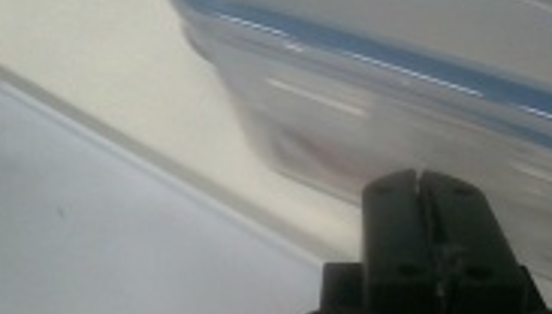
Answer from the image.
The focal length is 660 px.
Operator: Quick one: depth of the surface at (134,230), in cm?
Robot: 16.8 cm
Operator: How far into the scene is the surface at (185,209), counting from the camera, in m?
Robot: 0.170 m
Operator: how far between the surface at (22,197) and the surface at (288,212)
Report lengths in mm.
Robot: 79 mm
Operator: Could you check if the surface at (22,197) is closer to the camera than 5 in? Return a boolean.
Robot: false
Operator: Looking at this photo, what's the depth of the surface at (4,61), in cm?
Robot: 20.0 cm
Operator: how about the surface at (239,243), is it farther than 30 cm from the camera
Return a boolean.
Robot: false
